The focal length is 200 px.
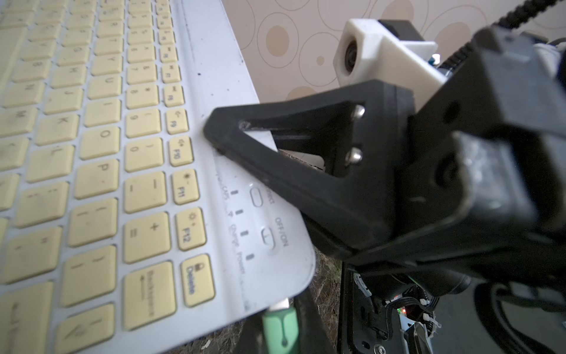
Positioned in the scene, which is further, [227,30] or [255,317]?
[227,30]

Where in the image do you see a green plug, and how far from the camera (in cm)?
[281, 325], 6.4 cm

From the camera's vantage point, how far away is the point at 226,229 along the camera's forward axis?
74 millimetres

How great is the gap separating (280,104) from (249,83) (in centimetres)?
2.9

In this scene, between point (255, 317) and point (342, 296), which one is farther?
point (342, 296)

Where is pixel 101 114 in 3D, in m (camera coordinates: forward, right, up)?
(0.092, -0.083, 0.027)

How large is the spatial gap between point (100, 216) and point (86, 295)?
24mm

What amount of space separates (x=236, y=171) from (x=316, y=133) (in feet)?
0.149

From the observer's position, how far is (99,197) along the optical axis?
0.075m

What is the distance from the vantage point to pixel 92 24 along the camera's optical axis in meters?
0.124

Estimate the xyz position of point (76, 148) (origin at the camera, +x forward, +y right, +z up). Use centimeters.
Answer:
(8.4, -8.7, 1.1)

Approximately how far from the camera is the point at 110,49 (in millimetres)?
114

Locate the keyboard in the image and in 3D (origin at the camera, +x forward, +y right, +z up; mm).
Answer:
(91, 153), at (83, -79, 9)

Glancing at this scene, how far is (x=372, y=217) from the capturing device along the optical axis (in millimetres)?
60

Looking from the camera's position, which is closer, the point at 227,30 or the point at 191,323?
the point at 191,323

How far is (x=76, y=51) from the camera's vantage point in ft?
0.366

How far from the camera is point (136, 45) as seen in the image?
0.117 meters

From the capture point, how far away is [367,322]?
262 millimetres

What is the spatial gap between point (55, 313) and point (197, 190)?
0.169 feet
